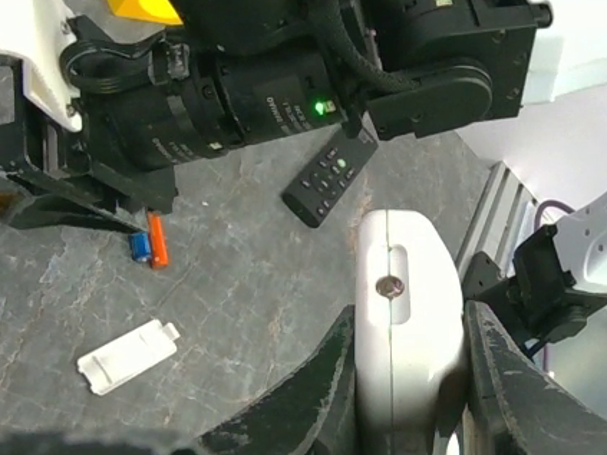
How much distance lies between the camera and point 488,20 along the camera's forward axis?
24.9cm

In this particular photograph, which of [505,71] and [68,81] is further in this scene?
[68,81]

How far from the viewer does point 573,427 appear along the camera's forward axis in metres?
0.07

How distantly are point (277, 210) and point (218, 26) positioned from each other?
279 mm

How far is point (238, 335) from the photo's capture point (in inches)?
17.31

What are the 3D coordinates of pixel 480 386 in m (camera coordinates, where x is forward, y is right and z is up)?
(0.091, 0.027, -0.024)

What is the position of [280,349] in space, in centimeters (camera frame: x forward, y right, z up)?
(45.4, -1.4, -8.7)

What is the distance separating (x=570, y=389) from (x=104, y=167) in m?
0.57

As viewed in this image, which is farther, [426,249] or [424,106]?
[424,106]

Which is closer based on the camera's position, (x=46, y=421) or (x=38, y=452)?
(x=38, y=452)

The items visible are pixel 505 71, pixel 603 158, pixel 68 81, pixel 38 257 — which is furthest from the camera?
pixel 603 158

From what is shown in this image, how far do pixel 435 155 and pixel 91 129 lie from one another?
49.7 cm

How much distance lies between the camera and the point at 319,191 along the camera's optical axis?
0.54 metres

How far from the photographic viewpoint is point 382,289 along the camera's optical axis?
0.11m

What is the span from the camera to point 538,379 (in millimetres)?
90

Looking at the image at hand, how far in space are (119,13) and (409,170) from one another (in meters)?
0.32

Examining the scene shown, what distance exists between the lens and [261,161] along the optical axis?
536 millimetres

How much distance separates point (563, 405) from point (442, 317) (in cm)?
3.1

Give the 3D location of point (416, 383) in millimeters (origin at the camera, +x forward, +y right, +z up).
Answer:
(102, 19, -26)

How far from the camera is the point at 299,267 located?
19.79 inches

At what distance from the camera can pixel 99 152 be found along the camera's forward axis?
290mm

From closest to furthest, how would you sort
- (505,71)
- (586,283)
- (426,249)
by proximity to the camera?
(426,249) < (505,71) < (586,283)

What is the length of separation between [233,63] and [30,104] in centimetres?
8.2
